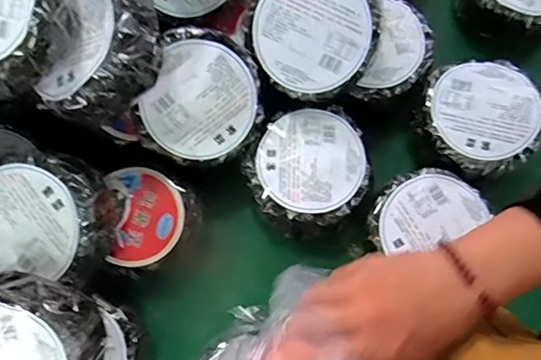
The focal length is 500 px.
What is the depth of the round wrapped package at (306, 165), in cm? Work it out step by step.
Edges: (306, 107), (306, 238)
Actual size: about 19.6 cm
Size in the image = 238 - 107 = 131 px
Distance = focal length * actual size / size in the image = 500 * 19.6 / 131 = 74.8 cm
